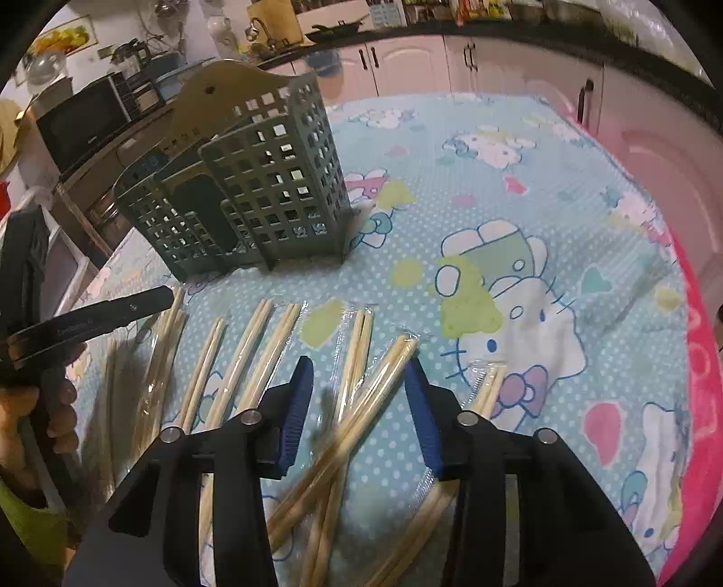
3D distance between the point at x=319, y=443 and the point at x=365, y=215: 0.17 m
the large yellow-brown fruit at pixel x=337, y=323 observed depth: large yellow-brown fruit not visible
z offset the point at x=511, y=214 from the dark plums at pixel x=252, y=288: not in the image
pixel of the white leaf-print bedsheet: no white leaf-print bedsheet visible
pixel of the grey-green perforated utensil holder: x=253, y=181
